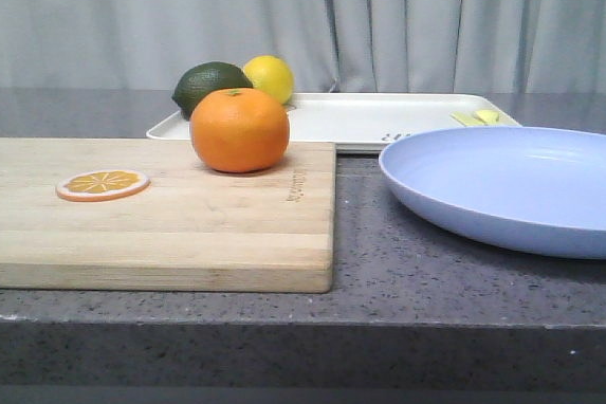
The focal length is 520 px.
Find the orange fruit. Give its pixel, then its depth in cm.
(235, 130), 36.2 cm
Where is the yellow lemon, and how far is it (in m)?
(268, 74), 0.638 m
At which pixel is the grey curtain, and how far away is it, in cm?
(332, 38), 80.1 cm
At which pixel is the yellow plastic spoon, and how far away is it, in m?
(488, 116), 0.601 m
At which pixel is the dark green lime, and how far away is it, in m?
(201, 80), 0.584 m
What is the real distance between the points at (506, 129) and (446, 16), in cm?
39.8
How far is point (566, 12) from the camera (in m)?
0.781
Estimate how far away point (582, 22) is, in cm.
80.1
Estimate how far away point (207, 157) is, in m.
0.374
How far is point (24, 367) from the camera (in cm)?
25.5
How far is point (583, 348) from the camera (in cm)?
24.6
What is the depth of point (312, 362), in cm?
25.2
